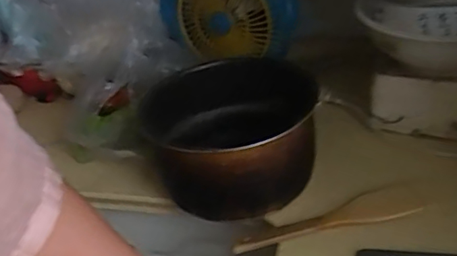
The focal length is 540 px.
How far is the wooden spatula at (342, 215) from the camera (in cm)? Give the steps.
Edge pixels: (232, 247), (426, 198)
Physical size ≈ 24.6 cm
Size in pixels = √((426 − 232)² + (247 − 198)²) = 200 px
Distance = focal length × physical size / size in pixels = 540 × 24.6 / 200 = 66.4 cm
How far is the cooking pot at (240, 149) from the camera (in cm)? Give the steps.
Edge pixels: (141, 131), (315, 131)
Physical size ≈ 24.0 cm
Size in pixels = 315 − 141 = 174 px
Distance = focal length × physical size / size in pixels = 540 × 24.0 / 174 = 74.5 cm
